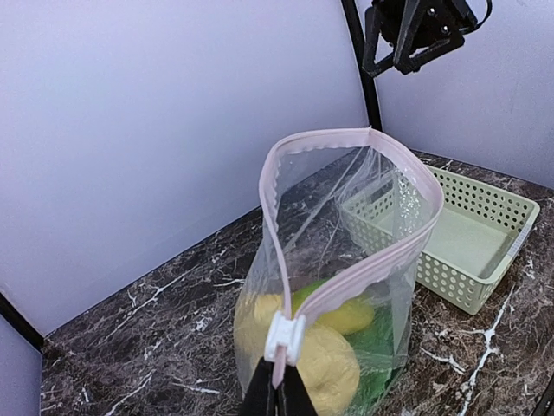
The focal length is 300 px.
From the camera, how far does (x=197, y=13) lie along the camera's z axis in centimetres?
56.2

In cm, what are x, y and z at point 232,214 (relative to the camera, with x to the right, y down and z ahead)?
(-9.6, 1.4, 76.3)

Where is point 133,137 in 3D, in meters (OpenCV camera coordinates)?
(-0.293, -0.154, 0.583)

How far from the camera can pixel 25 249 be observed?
1.673 feet

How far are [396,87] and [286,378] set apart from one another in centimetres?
90.5

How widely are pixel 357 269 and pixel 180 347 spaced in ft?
1.447

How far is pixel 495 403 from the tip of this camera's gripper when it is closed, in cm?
33.3

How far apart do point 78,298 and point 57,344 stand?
13.0 cm

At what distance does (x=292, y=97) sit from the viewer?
75.2 cm

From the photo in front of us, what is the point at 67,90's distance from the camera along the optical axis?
478mm

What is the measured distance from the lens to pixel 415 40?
0.785 ft

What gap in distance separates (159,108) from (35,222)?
0.380m

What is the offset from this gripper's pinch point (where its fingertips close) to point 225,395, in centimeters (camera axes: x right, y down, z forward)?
(-6.4, 20.4, 26.0)

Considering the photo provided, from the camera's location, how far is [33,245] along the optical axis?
51.9 centimetres

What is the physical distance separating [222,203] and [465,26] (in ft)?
2.096

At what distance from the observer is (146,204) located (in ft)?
2.103

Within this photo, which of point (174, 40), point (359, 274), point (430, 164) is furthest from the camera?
point (430, 164)

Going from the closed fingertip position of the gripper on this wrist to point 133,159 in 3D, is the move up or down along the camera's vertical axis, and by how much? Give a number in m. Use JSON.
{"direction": "up", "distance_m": 0.161}

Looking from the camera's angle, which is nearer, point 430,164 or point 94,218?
point 94,218

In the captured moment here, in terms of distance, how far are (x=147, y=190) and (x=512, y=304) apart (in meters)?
0.725

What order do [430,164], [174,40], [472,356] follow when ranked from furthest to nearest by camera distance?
[430,164] > [174,40] > [472,356]

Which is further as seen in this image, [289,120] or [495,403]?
[289,120]

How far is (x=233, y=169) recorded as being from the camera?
2.388ft

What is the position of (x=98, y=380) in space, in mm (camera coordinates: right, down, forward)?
(-310, 310, 413)

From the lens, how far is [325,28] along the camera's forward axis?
73.6 centimetres

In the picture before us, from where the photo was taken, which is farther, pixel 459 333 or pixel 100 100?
pixel 100 100

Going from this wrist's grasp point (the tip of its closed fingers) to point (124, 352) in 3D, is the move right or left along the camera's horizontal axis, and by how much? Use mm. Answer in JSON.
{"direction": "left", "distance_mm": 273}
